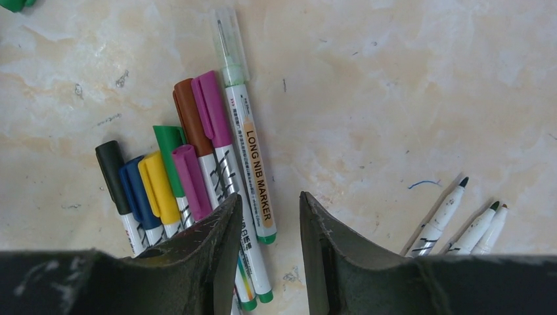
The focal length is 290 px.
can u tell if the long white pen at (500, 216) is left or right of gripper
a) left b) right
b

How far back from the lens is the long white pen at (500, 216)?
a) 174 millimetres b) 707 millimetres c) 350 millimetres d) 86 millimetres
a

